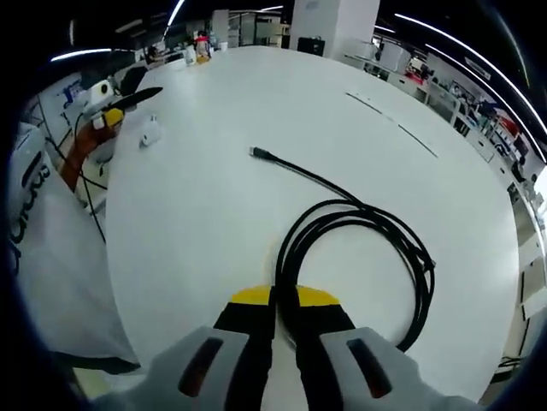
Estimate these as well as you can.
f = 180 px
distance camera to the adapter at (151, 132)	8 inches
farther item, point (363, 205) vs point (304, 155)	point (304, 155)
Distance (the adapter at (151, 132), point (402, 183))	15 inches
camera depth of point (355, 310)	5 inches
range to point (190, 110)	12 inches
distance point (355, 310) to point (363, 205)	4 inches
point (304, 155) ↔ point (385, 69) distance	97 inches
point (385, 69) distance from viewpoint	59 inches
